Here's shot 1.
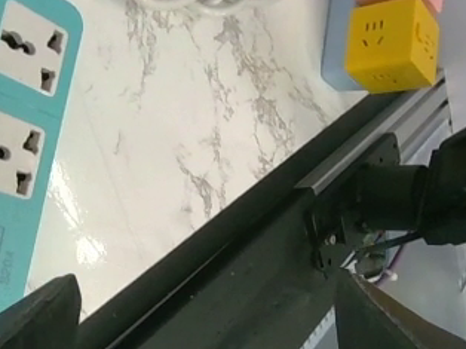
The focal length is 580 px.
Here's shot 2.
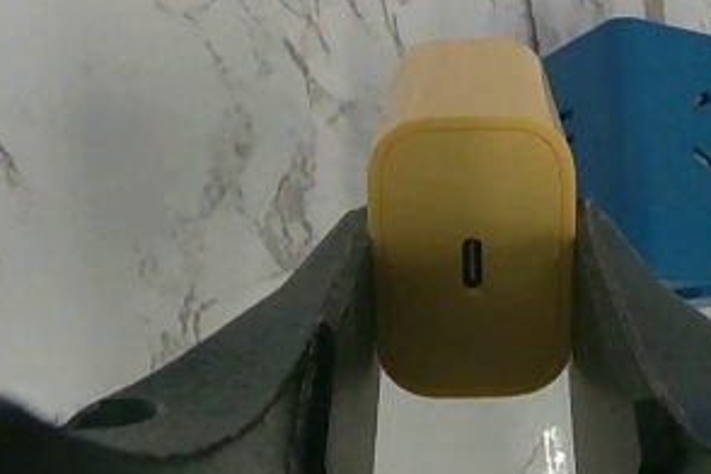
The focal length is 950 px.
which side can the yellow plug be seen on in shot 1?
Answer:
right
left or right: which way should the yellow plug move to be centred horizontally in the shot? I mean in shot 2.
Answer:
left
